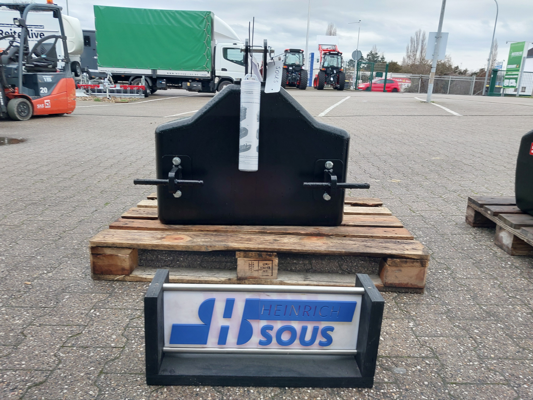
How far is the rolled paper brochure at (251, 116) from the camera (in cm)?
155.1
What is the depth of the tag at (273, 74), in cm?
159.0
